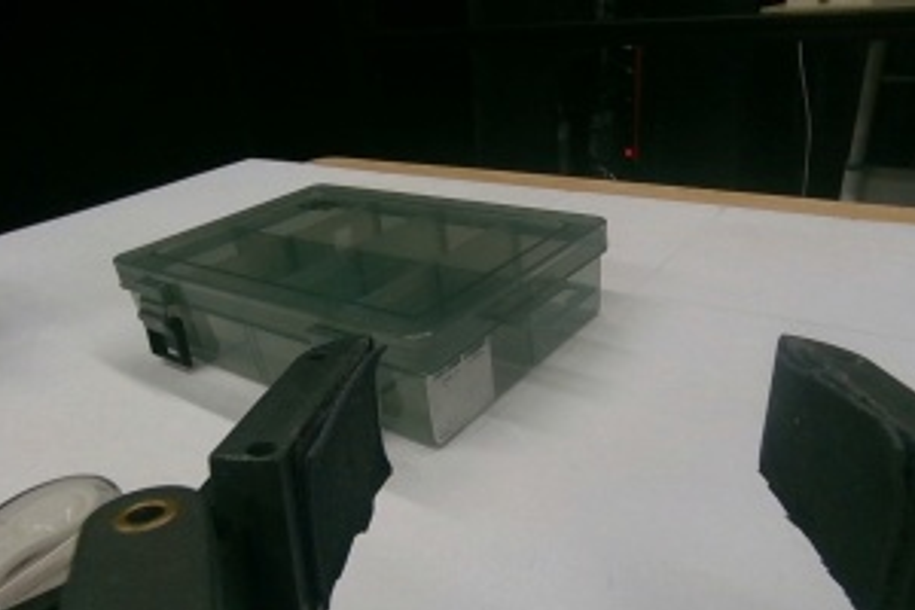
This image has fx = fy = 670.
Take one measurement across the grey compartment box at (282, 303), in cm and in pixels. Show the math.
Actual size: about 20.9 cm
Opposite edges: (123, 285), (569, 336)
Size in the image = sqrt((569 - 123)^2 + (336 - 285)^2) = 449 px
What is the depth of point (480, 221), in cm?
33.9
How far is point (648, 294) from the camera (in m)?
0.34
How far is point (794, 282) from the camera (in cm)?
34.1
